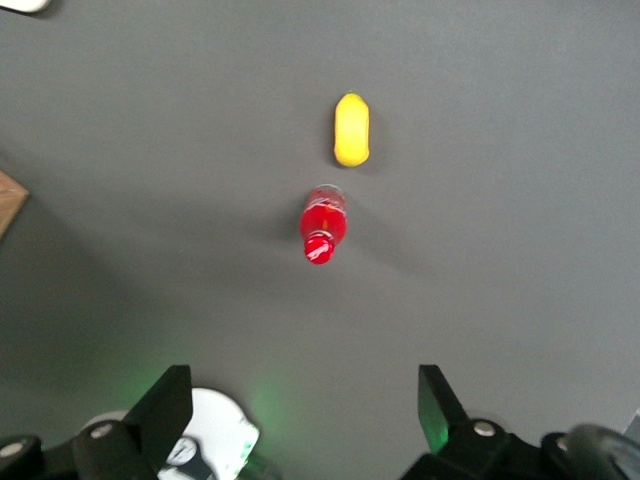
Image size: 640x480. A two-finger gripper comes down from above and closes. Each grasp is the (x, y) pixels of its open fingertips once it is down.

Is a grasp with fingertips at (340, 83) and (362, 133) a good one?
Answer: No

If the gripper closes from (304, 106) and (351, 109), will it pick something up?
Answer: No

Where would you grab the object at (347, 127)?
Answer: [[327, 130], [374, 130]]

